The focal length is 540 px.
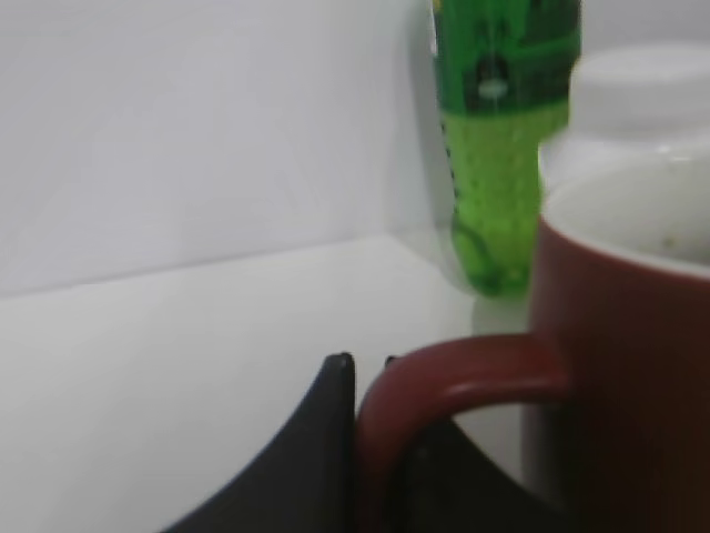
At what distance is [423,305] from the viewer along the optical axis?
0.848 feet

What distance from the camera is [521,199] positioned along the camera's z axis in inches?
9.17

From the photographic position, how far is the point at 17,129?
287 millimetres

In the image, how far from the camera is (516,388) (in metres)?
0.076

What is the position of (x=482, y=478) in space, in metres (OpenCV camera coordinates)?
(0.017, 0.030, 0.073)

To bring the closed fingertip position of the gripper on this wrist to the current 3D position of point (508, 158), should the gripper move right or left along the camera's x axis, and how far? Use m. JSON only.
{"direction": "right", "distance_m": 0.061}

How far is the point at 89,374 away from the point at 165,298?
0.061 metres

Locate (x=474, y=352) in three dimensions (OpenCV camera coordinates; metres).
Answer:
(0.017, 0.015, 0.080)

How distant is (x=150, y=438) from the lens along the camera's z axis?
0.210 m

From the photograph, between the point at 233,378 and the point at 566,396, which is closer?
the point at 566,396

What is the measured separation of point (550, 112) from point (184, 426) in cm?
18.8

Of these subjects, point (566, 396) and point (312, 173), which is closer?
point (566, 396)

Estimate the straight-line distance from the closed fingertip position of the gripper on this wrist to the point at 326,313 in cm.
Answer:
14.5

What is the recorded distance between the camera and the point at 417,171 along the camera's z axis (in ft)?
1.015

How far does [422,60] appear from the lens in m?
0.279

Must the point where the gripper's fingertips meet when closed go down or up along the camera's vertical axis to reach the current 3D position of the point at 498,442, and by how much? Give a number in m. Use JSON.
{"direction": "down", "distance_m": 0.034}

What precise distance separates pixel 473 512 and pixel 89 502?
171mm

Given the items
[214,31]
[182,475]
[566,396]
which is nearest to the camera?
[566,396]

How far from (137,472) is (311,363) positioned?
0.076 metres

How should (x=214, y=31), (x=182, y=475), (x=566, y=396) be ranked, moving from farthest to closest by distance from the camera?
(x=214, y=31) > (x=182, y=475) > (x=566, y=396)

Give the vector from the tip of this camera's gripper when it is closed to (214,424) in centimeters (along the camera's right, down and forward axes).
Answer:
(-5.6, 3.6, 9.1)

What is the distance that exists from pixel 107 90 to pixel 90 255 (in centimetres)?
10.3

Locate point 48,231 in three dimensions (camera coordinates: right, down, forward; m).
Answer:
(-0.177, -0.010, 0.319)

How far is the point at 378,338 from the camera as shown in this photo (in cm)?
24.2

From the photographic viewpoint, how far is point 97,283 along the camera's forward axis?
335 millimetres

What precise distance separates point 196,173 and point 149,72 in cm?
5.6

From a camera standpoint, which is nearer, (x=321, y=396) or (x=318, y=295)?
(x=321, y=396)
